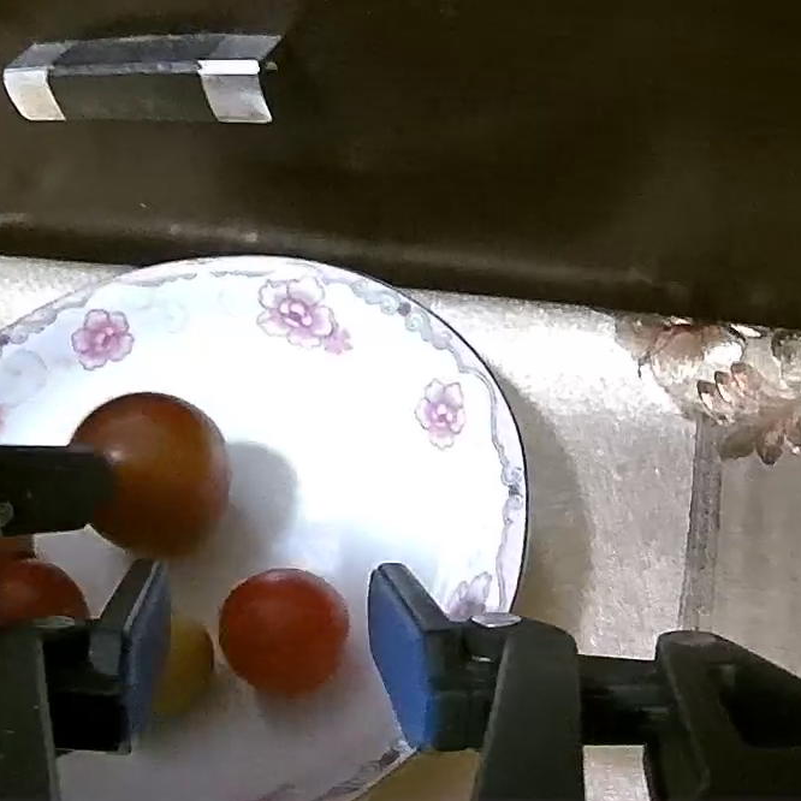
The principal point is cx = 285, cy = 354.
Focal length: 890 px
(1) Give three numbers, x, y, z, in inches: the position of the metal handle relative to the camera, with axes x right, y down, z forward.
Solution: -1.5, -3.2, 9.6
